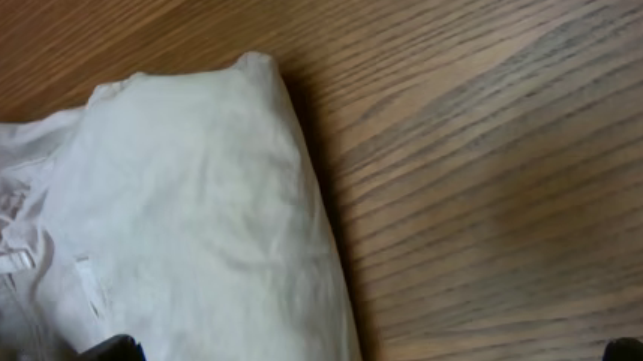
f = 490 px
- Would the spot at pixel (218, 330) be more than 10 centimetres from the camera in this shot? Write 1 for yes and 0 for no.
- 1
- What depth would a depth sensor at the camera report for the spot at pixel (41, 113)?
- The spot at pixel (41, 113) appears at a camera distance of 34.1 centimetres.
- Could you check if the spot at pixel (619, 9) is closer to the camera than 10 centimetres? Write 1 for yes and 0 for no.
- 0
- What is the distance between the camera and the spot at pixel (436, 177)?
- The spot at pixel (436, 177) is at a depth of 23.3 centimetres.
